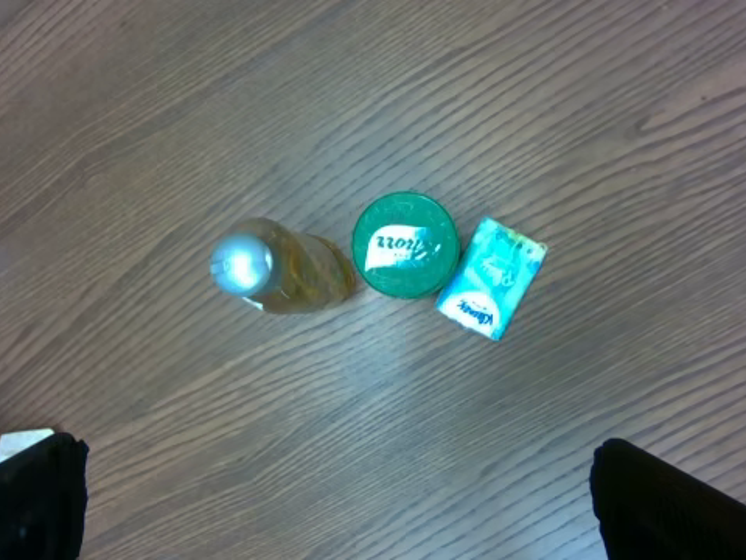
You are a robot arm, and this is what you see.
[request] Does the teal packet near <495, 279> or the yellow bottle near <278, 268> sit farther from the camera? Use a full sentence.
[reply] Comparing how far the teal packet near <495, 279> and the yellow bottle near <278, 268> are from the camera, the farther is the teal packet.
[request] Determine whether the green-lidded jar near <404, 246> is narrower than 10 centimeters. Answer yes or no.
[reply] Yes.
